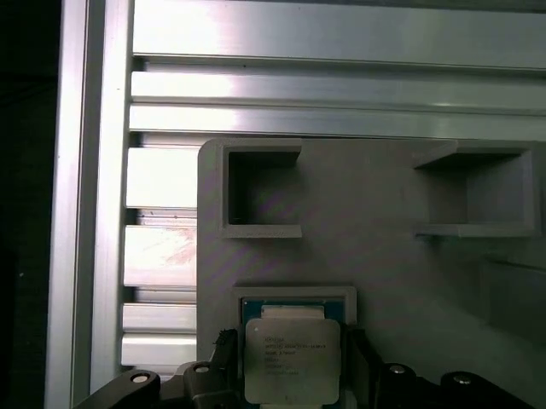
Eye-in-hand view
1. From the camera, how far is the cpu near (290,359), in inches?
Approximately 5.9 inches.
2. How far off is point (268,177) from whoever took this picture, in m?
Approximately 0.169 metres.
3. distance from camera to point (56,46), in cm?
Approximately 100.6 centimetres.
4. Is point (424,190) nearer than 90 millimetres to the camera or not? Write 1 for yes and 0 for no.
0
